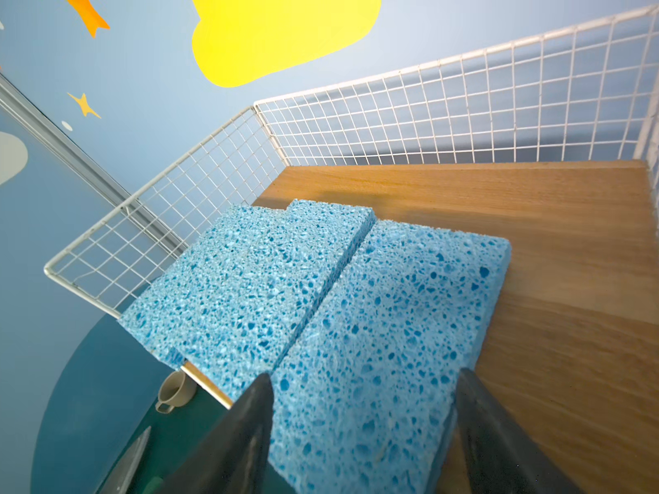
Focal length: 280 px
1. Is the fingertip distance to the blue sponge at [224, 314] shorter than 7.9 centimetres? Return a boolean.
False
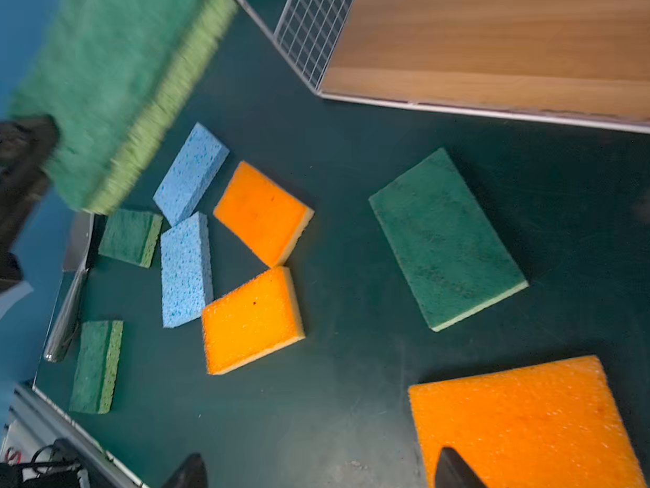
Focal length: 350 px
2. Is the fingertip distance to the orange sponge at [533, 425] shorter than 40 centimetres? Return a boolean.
True
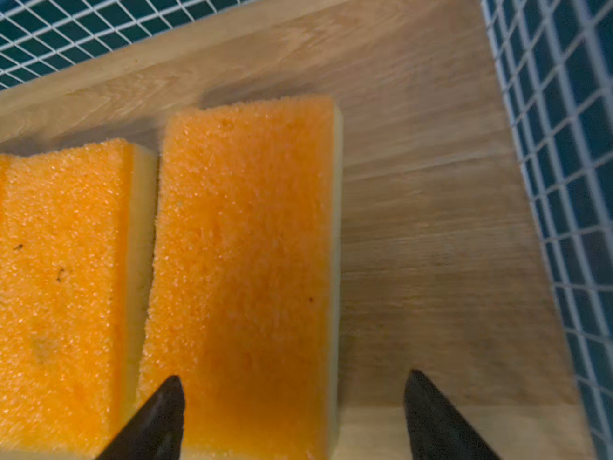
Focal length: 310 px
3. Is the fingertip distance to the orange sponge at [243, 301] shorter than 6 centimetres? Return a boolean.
True
